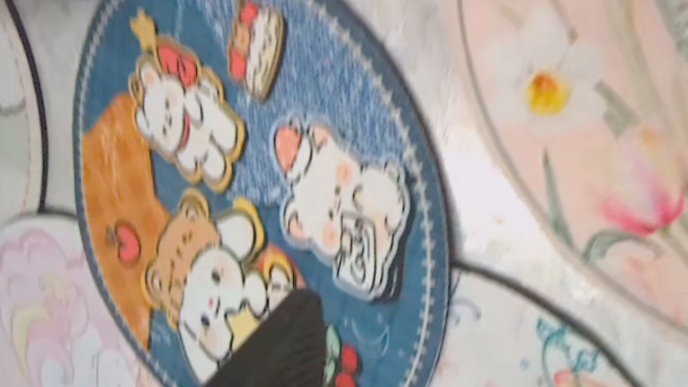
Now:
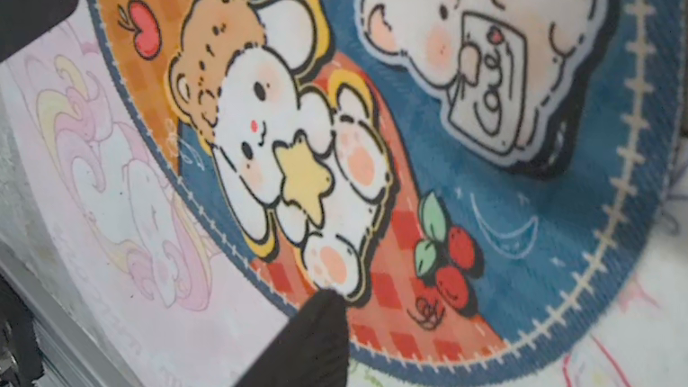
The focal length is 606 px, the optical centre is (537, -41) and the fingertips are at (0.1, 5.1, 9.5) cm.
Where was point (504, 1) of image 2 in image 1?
[361, 205]
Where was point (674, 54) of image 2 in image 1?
[441, 226]
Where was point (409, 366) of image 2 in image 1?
out of view
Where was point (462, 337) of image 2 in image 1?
out of view
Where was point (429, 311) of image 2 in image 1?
out of view
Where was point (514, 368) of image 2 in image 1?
out of view
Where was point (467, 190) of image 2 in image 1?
[350, 319]
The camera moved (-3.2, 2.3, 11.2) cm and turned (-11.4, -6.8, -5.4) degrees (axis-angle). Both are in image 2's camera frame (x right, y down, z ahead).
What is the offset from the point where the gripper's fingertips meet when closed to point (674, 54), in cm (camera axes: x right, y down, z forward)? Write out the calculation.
Match in image 1: (441, 226)
Lens distortion: small
With the camera's turn undone = (441, 226) rotated by (11.4, 6.8, 5.4) degrees = (500, 84)
Disparity in x = 500 - 674 = -174 px
Pixels from centre = 500 - 537 = -37 px
Depth = (focal length * move right - pixels from centre * move ahead) / disparity = (606 * (-3.2) - (-37) * 11.2) / (-174) = (-1939.2 - (-414.4)) / (-174) = -1524.8 / (-174) = 8.8 cm
Right of the camera = (x - centre x) * depth / focal length = (674 - 537) * 8.8 / 606 = 2.0 cm
Down from the camera = (y - centre y) * depth / focal length = (54 - (-41)) * 8.8 / 606 = 1.4 cm
From the fingertips = (right, down, depth) - fingertips = (2.0, 1.4, 8.8) - (0.1, 5.1, 9.5) = (1.9, -3.7, -0.7) cm
Between the fingers? no
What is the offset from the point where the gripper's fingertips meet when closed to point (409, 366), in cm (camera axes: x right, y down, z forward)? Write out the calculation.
Match in image 1: out of view, so can't triangulate
Depth ~ 15.4 cm
Right of the camera ~ -3.2 cm
Down from the camera ~ 9.6 cm
From the fingertips = (right, down, depth) - fingertips = (-3.2, 9.6, 15.4) - (0.1, 5.1, 9.5) = (-3.3, 4.5, 5.9) cm
Between the fingers? no
